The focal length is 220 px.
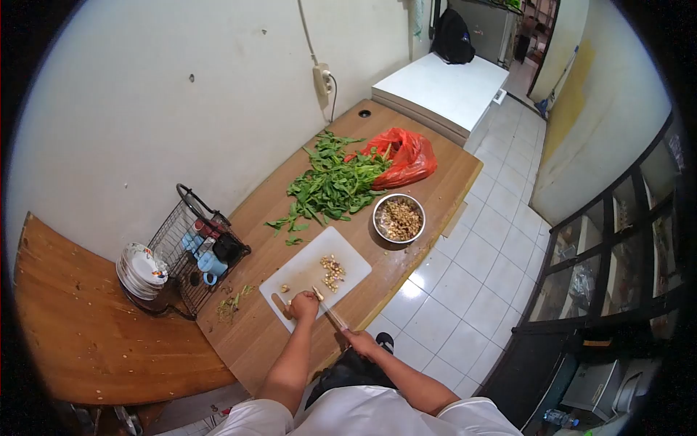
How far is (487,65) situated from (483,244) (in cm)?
137.7

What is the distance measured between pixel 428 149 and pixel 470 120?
1.075 feet

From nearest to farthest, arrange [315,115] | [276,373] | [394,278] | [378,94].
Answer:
1. [276,373]
2. [394,278]
3. [315,115]
4. [378,94]

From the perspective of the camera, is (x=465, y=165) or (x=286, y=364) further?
(x=465, y=165)

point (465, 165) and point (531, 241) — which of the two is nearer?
point (465, 165)

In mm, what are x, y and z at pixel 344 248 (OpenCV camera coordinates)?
(-13, 91, 795)

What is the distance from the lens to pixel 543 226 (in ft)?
4.50

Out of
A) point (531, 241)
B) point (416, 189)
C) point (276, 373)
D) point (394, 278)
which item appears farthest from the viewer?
point (531, 241)

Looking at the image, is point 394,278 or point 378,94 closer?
point 394,278

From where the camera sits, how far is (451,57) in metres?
1.07

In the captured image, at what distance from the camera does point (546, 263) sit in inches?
47.09

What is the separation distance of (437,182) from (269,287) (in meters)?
0.78

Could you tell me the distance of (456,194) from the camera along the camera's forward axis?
0.84 m

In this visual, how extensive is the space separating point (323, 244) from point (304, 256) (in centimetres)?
8.2

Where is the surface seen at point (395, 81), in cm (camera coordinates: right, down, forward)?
(26.0, -78.5, 103.8)

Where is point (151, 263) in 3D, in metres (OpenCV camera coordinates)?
(-0.728, 0.148, 0.573)

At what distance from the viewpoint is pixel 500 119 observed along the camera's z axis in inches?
73.15

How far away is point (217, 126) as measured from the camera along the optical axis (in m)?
0.67

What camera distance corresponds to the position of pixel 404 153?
0.79 metres

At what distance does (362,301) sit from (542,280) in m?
1.50

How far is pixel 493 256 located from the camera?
1.39 m

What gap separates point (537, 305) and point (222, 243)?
1.95 meters

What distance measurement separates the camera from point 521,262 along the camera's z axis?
4.341 feet
